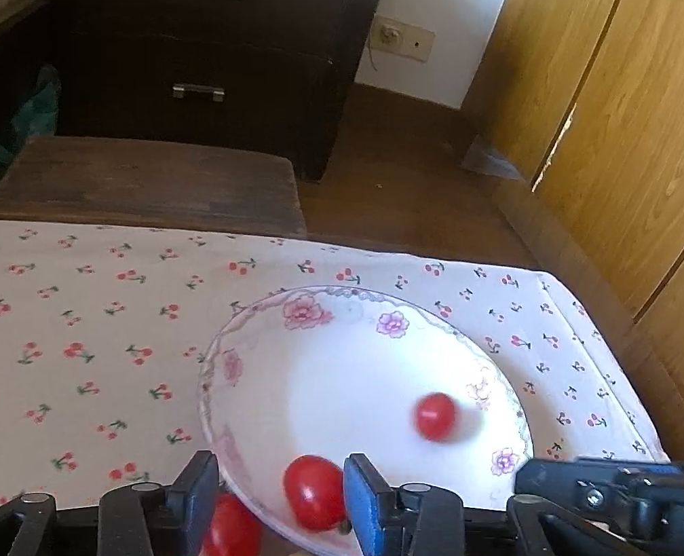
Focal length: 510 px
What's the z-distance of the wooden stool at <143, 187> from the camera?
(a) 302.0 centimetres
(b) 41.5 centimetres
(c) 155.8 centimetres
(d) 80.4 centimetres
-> b
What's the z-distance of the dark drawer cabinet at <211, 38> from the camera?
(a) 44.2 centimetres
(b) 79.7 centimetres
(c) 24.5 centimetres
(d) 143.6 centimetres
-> b
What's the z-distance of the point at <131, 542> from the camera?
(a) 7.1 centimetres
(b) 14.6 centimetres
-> a
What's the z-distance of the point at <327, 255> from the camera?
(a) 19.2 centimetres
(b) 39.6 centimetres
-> b
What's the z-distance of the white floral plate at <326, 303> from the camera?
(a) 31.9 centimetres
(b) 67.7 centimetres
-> a
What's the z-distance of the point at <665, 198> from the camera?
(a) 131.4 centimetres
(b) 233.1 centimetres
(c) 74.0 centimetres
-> c
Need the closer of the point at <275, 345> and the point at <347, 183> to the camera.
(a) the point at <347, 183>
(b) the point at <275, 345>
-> b
